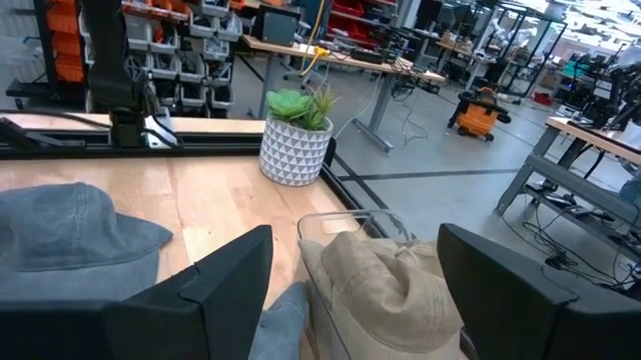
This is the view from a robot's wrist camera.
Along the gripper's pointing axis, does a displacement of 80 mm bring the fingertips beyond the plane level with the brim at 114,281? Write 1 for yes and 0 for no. 0
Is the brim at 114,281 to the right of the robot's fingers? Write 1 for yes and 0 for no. 0
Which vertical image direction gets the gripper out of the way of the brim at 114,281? up
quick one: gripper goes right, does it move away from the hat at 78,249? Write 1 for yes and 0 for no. 1
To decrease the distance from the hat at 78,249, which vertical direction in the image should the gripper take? down
